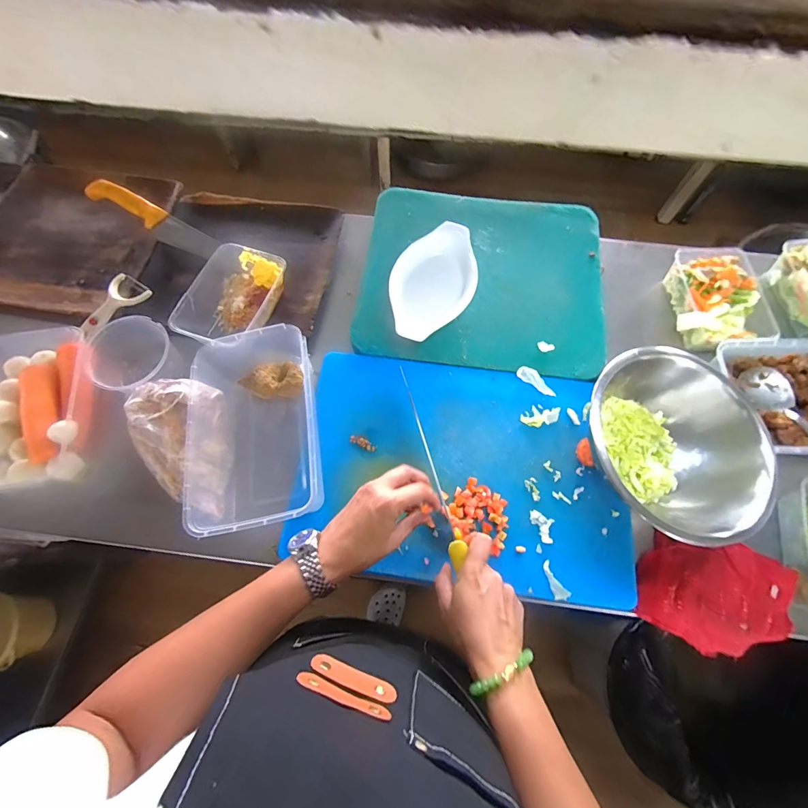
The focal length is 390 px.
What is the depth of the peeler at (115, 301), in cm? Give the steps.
Edges: (79, 339), (149, 288)
Real span ≈ 13.8 cm
Span in the image = √((149 − 79)² + (339 − 288)²) = 87 px
Distance = focal length × real span / span in the image = 390 × 13.8 / 87 = 61.9 cm
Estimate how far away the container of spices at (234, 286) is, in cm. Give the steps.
Edges: (250, 247), (203, 342)
Real span ≈ 16.4 cm
Span in the image = √((250 − 203)² + (342 − 247)²) = 106 px
Distance = focal length × real span / span in the image = 390 × 16.4 / 106 = 60.3 cm
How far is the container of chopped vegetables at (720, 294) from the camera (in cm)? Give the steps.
Edges: (684, 248), (714, 350)
Real span ≈ 17.1 cm
Span in the image = √((714 − 684)² + (350 − 248)²) = 106 px
Distance = focal length × real span / span in the image = 390 × 17.1 / 106 = 62.9 cm
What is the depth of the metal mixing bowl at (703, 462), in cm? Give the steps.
Edges: (682, 349), (683, 543)
Real span ≈ 24.2 cm
Span in the image = √((683 − 682)² + (543 − 349)²) = 194 px
Distance = focal length × real span / span in the image = 390 × 24.2 / 194 = 48.6 cm
